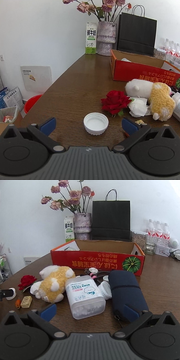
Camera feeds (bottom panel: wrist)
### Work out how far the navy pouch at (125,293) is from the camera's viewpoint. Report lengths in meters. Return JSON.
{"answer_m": 0.191}

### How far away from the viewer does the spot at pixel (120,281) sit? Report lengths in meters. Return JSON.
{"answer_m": 0.221}

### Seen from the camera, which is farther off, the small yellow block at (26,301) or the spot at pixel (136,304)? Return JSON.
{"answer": "small yellow block at (26,301)"}

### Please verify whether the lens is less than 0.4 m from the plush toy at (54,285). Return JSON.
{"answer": true}

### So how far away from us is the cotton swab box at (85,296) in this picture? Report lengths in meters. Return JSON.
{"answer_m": 0.180}

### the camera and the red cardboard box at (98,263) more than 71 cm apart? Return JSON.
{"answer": false}

